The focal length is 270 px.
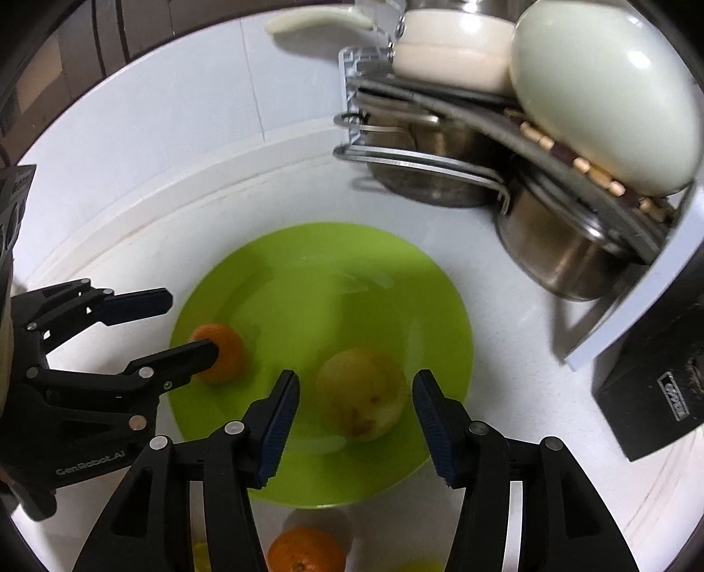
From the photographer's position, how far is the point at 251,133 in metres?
0.31

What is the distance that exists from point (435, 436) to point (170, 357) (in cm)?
11.6

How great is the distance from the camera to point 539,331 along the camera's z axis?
185mm

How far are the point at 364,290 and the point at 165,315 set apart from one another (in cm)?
19.1

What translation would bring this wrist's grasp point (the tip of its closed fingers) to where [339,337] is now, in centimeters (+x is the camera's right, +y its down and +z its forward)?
(-1.3, -1.2, 5.9)

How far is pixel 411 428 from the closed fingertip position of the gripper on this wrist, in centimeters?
4.7

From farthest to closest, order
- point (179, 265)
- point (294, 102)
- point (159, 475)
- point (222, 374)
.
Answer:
point (294, 102)
point (179, 265)
point (222, 374)
point (159, 475)

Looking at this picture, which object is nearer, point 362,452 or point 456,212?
point 362,452

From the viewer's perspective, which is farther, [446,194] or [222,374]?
[446,194]

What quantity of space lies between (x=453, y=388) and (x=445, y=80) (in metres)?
0.25

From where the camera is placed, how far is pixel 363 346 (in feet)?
0.60

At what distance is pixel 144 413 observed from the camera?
7.9 cm

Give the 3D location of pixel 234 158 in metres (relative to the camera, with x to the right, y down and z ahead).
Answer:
(-0.169, -0.202, 0.314)

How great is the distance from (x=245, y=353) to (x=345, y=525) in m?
0.13

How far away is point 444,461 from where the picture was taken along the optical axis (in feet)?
0.21

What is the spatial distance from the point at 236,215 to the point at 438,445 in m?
0.32

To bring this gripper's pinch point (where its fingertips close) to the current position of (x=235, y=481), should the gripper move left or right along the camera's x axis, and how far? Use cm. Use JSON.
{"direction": "left", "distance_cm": 3.1}

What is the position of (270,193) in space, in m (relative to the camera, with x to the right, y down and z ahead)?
(-0.109, -0.140, 0.316)

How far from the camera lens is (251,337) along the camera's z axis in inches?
7.56

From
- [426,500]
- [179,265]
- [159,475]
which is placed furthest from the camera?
[179,265]

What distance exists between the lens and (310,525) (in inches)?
4.70

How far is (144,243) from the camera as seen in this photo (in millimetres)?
288

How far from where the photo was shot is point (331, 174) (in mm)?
333

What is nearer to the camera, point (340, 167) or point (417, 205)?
point (417, 205)

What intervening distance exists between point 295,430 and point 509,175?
10.59 inches

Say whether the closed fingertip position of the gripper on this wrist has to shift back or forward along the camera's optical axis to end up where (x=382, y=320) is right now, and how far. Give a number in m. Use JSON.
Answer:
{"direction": "forward", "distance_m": 0.065}

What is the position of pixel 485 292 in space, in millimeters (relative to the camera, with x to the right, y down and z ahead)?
(108, -9, 209)
